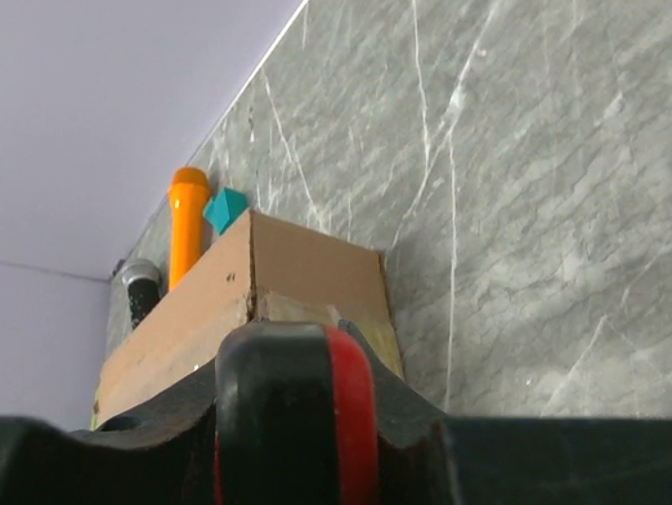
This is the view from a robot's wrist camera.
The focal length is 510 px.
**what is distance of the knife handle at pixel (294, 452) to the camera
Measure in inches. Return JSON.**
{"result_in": 2.6}

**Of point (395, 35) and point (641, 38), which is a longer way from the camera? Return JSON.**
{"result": "point (395, 35)"}

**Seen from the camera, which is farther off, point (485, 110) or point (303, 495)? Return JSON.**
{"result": "point (485, 110)"}

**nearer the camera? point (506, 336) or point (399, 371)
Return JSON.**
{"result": "point (506, 336)"}

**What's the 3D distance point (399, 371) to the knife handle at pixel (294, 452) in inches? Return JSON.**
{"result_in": 9.6}

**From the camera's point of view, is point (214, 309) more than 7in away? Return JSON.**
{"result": true}

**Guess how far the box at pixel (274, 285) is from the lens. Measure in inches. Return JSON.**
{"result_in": 10.6}

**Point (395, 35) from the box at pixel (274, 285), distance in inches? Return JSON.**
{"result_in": 9.4}

